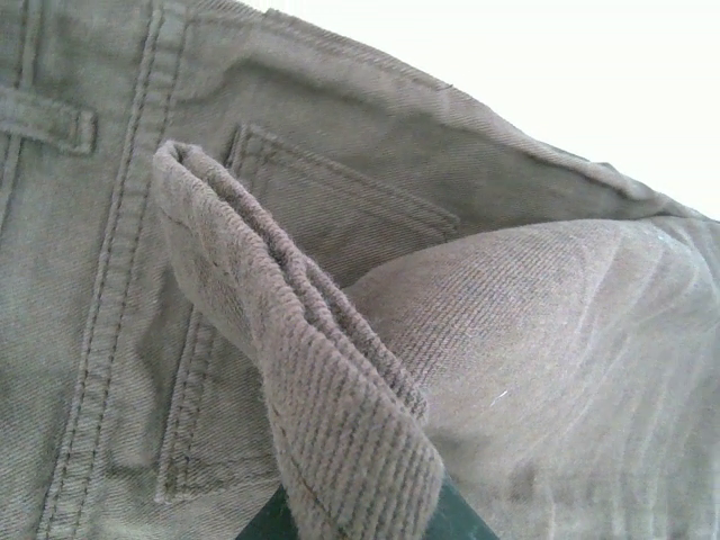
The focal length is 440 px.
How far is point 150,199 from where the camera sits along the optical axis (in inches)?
5.58

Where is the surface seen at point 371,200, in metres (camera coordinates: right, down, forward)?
(0.005, -0.030, 0.178)

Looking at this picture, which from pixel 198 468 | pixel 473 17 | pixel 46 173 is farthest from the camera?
pixel 473 17

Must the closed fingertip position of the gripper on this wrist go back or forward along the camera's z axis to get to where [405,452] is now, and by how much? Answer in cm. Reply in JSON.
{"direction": "back", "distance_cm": 2.8}

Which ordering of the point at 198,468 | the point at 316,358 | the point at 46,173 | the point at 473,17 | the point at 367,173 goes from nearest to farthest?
1. the point at 316,358
2. the point at 46,173
3. the point at 198,468
4. the point at 367,173
5. the point at 473,17

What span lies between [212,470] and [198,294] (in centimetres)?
7.0

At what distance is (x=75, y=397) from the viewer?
134 millimetres

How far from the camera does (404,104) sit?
0.558ft

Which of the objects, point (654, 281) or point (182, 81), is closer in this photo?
point (182, 81)

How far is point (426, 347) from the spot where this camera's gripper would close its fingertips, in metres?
0.040

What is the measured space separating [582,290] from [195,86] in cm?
15.7

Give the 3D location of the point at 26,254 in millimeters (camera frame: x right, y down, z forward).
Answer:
(-99, -6, 130)

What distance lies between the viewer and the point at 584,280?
0.172m

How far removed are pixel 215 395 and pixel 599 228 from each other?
171 millimetres

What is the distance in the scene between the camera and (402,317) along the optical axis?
13.4 cm

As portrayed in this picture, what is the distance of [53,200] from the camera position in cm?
13.2

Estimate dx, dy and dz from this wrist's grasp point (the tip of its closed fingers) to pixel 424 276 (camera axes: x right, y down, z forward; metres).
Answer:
(0.020, -0.032, 0.051)

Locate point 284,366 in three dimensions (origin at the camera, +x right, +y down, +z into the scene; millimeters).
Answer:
(-14, 17, 80)

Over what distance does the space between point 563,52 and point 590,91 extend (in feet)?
0.094

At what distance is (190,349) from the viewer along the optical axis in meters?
0.150

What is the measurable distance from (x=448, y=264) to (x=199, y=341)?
89 mm

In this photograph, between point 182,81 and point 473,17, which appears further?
point 473,17

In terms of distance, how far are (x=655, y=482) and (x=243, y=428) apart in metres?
0.271

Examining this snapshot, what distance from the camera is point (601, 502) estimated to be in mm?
254

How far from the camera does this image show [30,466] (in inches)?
4.92

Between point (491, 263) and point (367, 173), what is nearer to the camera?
point (491, 263)

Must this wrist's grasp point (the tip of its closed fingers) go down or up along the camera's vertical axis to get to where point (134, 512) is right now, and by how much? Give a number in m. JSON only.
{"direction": "down", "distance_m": 0.044}
